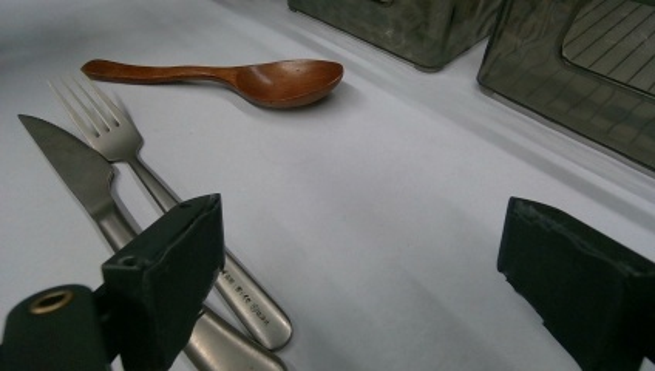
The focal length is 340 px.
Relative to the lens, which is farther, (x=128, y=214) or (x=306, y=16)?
(x=306, y=16)

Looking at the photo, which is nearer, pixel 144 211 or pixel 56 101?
pixel 144 211

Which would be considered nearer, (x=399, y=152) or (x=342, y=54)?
(x=399, y=152)

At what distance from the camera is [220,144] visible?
0.179 m

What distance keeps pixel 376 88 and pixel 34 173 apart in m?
0.192

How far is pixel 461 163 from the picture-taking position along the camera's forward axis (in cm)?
15.9

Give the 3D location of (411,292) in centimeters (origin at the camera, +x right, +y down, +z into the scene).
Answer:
(3.1, 3.9, 12.2)

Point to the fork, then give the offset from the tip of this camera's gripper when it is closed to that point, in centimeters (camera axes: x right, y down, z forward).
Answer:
(116,142), offset (-12.5, -3.0, 7.1)

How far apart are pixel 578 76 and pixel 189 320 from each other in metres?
0.181

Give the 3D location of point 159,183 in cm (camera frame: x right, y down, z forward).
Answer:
(-8.2, -0.1, 16.4)

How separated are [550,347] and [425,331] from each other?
39mm

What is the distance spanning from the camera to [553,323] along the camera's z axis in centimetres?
7.2

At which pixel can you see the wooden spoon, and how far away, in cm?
[255, 79], 19.4 cm

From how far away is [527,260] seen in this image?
7.8cm

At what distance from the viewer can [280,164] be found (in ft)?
0.548

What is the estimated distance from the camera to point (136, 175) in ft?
0.551

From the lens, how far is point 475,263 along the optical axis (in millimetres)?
127

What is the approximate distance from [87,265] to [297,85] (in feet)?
0.426

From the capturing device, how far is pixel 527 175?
5.97 inches
